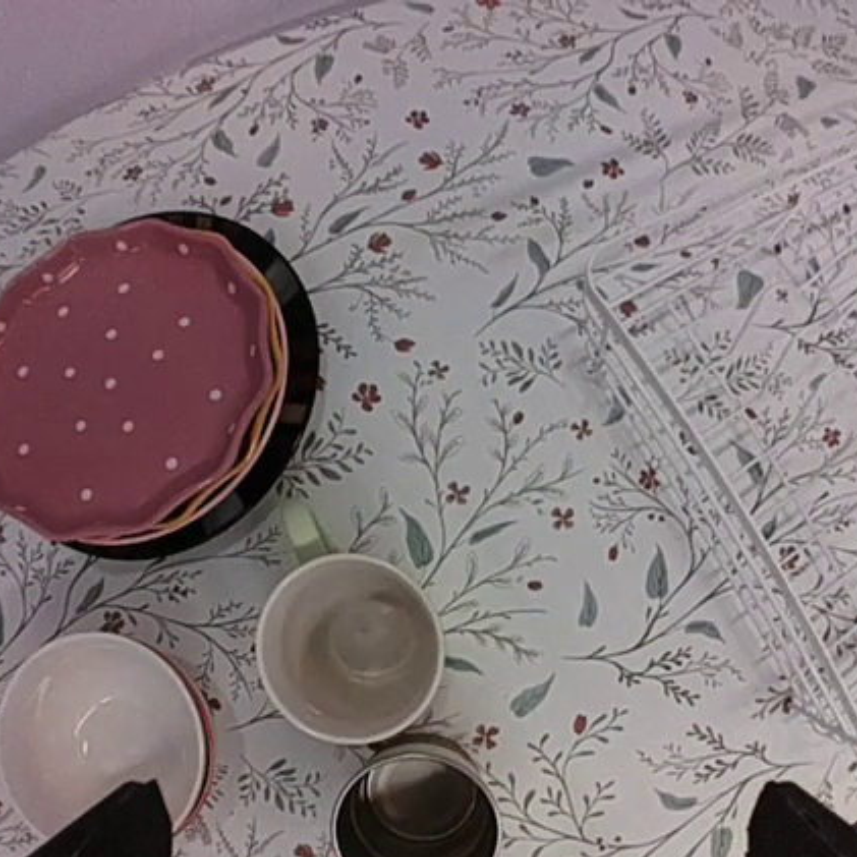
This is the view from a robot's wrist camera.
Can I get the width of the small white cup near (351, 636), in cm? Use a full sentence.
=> For the small white cup near (351, 636), the width is 7.9 centimeters.
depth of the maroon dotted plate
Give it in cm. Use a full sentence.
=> The maroon dotted plate appears at a camera distance of 35.5 centimeters.
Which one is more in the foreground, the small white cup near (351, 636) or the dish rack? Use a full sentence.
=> Depth-wise, of the small white cup near (351, 636) and the dish rack, the nearer is the small white cup.
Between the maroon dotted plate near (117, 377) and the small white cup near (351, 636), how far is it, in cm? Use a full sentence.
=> The small white cup near (351, 636) and the maroon dotted plate near (117, 377) are 19.5 centimeters apart.
